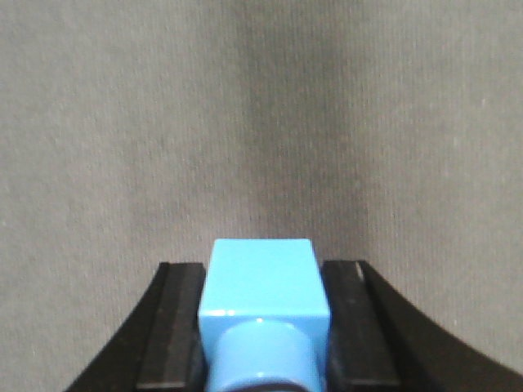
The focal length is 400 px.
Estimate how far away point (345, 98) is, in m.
0.22
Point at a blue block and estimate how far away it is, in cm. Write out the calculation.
Pixel: (264, 314)
Opposite edges: (198, 315), (329, 315)
Apparent span = 329 − 198 = 131 px
Physical span ≈ 2.7 cm
Distance from the camera = focal length × physical span ÷ apparent span = 400 × 2.7 ÷ 131 = 8.2 cm
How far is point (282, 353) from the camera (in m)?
0.08
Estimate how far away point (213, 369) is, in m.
0.08
